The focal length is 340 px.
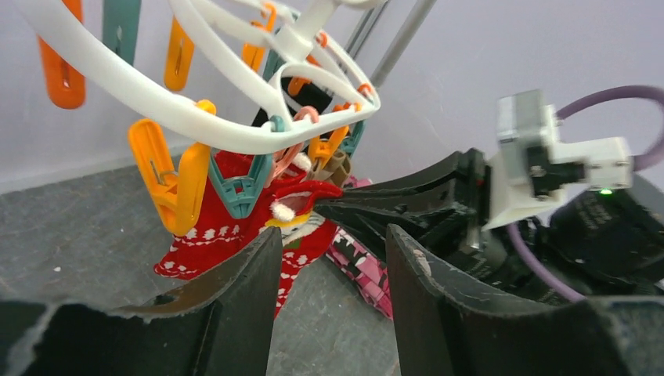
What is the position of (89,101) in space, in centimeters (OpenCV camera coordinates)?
(-38.0, -13.5, 51.5)

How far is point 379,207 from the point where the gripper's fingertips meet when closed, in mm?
105

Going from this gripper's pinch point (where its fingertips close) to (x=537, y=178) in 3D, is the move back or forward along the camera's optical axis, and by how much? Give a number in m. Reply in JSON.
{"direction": "forward", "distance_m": 0.027}

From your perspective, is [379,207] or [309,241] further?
[309,241]

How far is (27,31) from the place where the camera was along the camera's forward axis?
40.1 centimetres

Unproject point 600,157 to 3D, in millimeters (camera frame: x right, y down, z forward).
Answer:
(124, -15, 158)

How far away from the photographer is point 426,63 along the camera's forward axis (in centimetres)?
73.9

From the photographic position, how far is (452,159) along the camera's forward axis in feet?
0.76

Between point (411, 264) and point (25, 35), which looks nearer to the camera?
point (411, 264)

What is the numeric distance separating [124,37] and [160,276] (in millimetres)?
442

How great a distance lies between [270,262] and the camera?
118 mm

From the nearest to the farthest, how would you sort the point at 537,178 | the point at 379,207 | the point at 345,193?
the point at 537,178
the point at 379,207
the point at 345,193

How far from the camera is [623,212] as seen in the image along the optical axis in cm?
19.3

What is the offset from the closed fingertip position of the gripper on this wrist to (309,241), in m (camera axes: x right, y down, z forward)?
(-0.024, 0.030, 0.163)

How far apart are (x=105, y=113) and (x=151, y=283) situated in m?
0.29

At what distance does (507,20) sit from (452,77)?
138mm

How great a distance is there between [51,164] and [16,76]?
170mm

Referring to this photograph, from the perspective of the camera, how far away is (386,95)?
0.82 metres

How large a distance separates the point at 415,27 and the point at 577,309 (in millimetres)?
448

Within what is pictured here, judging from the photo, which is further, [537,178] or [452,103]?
[452,103]

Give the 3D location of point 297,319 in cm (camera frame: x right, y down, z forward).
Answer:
(-7.2, 23.1, 60.1)

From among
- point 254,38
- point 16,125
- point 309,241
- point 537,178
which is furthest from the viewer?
point 16,125

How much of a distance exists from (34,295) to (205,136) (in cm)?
49.6

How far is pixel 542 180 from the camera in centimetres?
17.6

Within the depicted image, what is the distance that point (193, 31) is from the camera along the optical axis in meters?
0.16

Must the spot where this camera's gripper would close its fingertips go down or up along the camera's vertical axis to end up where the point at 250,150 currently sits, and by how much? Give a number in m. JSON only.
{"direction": "up", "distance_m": 0.037}

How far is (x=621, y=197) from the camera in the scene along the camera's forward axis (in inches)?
7.69
